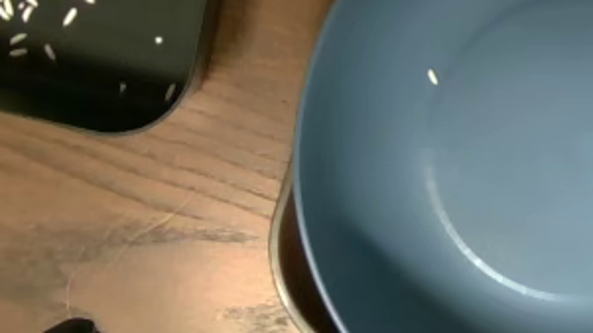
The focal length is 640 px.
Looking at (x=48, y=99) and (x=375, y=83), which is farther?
(x=48, y=99)

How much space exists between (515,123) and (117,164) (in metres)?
0.150

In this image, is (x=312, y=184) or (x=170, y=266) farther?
(x=170, y=266)

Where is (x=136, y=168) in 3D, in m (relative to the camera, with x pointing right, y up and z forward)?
(-0.058, 0.000, 0.254)

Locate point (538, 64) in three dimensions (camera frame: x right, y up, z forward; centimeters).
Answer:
(9.0, 3.8, 22.5)

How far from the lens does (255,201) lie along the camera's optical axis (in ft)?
0.818

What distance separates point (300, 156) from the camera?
19.6 cm

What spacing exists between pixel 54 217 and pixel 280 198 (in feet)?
0.286

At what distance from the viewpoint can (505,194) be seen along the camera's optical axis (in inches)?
9.16

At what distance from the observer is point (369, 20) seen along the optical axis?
0.201 meters

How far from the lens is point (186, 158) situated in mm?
251

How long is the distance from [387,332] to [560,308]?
74 mm

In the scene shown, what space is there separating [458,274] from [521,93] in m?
0.072

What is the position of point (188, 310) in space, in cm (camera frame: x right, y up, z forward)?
(-4.0, -5.4, 25.8)

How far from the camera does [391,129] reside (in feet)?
0.749

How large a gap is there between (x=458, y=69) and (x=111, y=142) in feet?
0.435

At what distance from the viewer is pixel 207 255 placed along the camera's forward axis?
254 millimetres

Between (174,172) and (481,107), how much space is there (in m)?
0.118

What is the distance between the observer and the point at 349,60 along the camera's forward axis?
0.202 m

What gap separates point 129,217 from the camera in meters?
0.257

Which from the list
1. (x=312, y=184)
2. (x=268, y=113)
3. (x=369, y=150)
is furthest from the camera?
(x=268, y=113)

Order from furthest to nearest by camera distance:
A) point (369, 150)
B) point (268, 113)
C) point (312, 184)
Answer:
point (268, 113) → point (369, 150) → point (312, 184)
